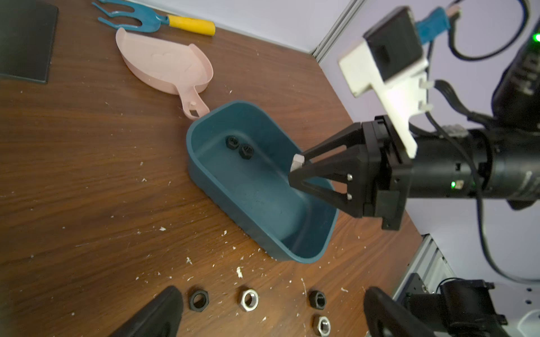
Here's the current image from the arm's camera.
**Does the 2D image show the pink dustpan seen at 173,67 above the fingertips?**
Yep

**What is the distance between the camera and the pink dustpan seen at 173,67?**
34.8 cm

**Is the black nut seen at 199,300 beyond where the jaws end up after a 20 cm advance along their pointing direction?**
Nope

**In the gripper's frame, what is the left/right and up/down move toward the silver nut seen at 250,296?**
2.7 cm to the left; 15.7 cm down

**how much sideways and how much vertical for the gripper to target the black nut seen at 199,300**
8.4 cm to the left; 13.0 cm down

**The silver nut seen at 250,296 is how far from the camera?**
25.8 cm

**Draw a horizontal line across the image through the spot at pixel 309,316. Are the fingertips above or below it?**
Above

